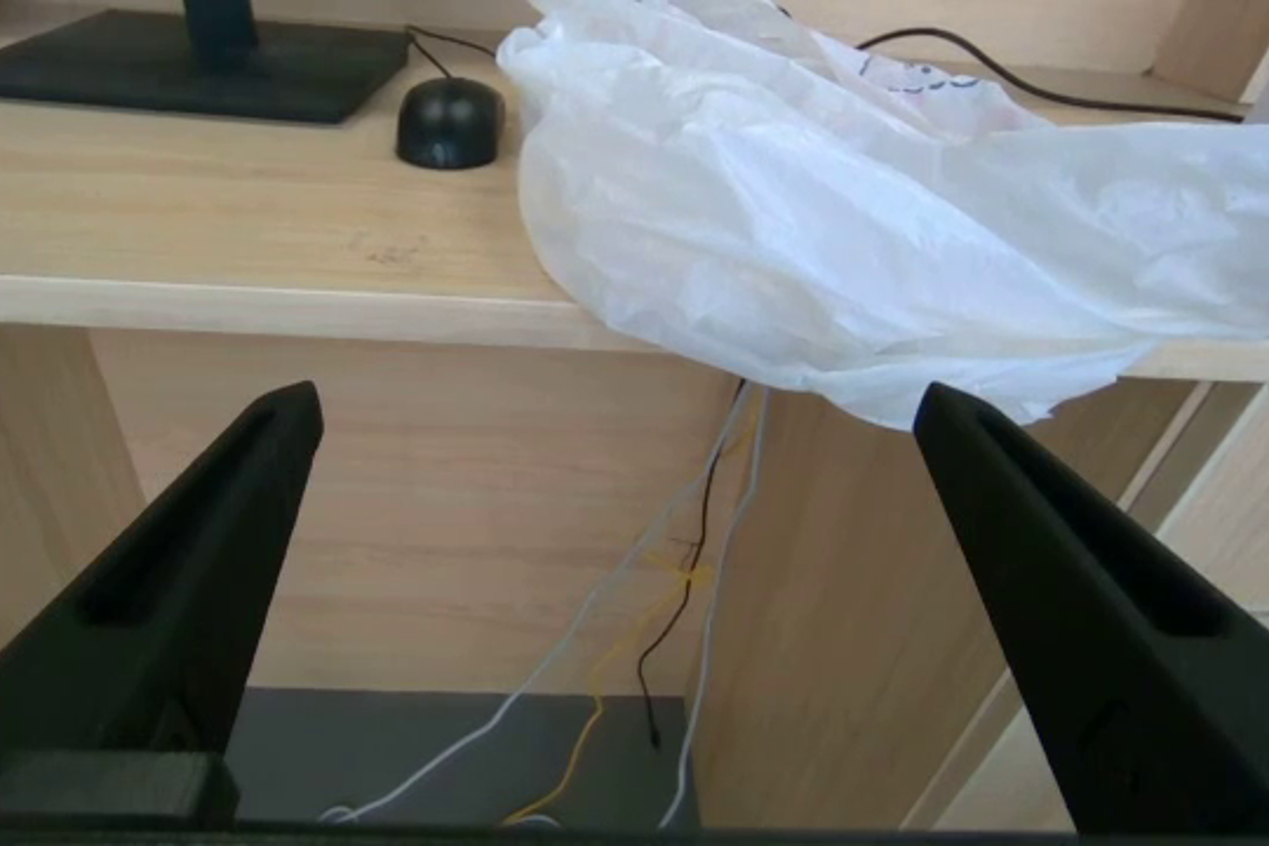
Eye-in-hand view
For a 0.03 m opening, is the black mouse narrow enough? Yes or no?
no
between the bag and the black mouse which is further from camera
black mouse
